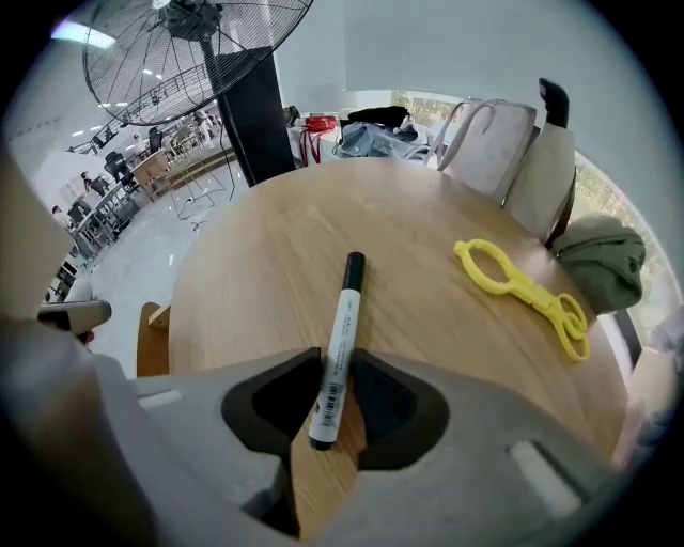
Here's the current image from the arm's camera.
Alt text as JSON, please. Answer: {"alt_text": "Fisheye view of a gripper at a round wooden table, with a marker between its jaws and yellow scissors to the right."}
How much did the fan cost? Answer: The photo doesn't show what the fan cost, so I can't tell.
I'm wondering how far the white marker at (345, 311) is from the surface at (259, 341). Round it. Answer: Approx. 3 inches.
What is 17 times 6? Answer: 102
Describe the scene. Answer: A gripper is at a round wooden tabletop, with a black-capped white marker between its jaws and a yellow scissor-like tool nearby. Bags and cloth items sit around the far side, and a large fan stands at the upper left. Behind it is a bright, open room with desks, chairs and people.
Which is nearest the camera out of the round wooden table at (267, 247) and the white marker at (345, 311)? Answer: The white marker.
